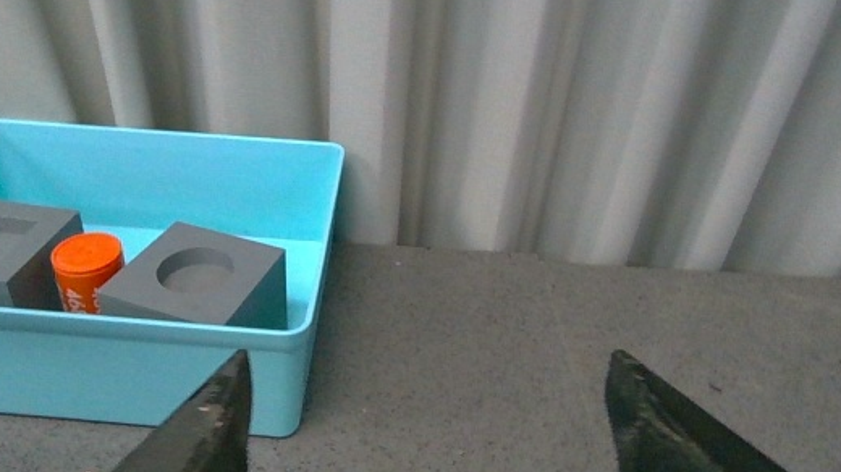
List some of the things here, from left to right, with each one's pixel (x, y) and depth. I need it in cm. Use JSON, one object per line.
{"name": "orange pill bottle", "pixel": [83, 262], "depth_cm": 42.4}
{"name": "gray block", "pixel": [188, 273], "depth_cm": 44.0}

